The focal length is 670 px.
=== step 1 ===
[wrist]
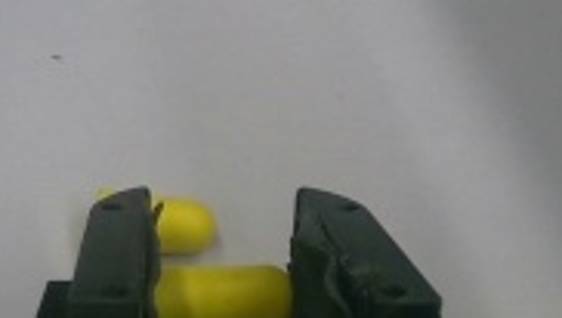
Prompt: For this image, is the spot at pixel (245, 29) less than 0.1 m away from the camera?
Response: No.

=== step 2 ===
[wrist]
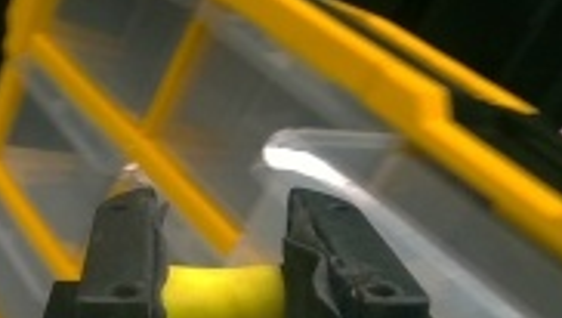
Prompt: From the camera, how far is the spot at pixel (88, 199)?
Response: 0.373 m.

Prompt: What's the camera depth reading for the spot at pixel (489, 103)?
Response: 0.295 m.

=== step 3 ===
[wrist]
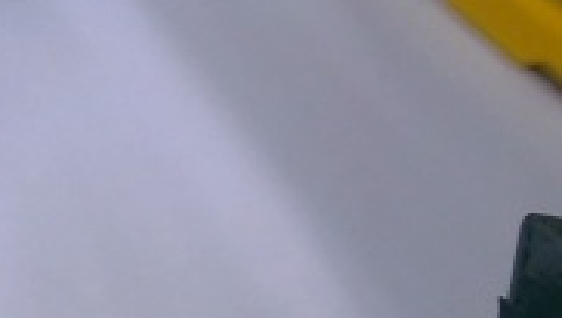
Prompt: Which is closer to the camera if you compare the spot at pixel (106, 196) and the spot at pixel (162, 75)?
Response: The spot at pixel (106, 196).

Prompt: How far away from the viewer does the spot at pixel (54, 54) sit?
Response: 0.246 m.

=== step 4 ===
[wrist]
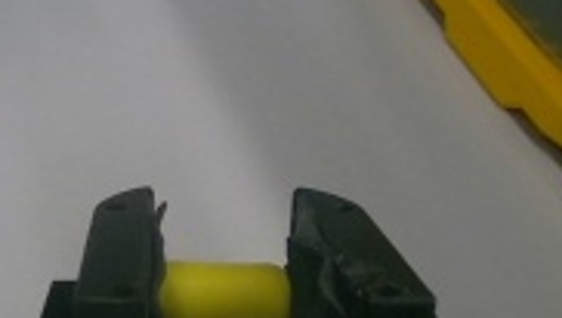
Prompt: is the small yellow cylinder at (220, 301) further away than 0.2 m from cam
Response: No.

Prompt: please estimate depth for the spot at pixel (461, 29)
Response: 0.345 m.

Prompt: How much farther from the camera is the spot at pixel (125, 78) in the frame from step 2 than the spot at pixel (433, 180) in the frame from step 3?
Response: 0.120 m.

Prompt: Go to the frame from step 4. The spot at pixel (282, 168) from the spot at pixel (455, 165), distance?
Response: 0.078 m.

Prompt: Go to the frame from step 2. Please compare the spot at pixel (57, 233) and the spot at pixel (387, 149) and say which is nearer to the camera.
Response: The spot at pixel (387, 149).

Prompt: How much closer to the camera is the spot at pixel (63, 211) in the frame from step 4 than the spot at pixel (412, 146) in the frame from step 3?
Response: 0.040 m.

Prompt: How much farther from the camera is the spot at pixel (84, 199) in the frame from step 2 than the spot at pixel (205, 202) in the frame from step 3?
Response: 0.167 m.

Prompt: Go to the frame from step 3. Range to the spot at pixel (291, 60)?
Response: 0.274 m.

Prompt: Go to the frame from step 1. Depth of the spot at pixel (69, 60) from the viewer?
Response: 0.161 m.

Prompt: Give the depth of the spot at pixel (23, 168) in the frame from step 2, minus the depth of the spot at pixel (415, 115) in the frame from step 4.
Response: 0.110 m.

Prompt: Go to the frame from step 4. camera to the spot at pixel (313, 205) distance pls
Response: 0.098 m.

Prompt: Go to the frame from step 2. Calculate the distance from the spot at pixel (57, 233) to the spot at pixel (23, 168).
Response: 0.055 m.

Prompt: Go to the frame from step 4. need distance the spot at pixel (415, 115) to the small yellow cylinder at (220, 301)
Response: 0.234 m.

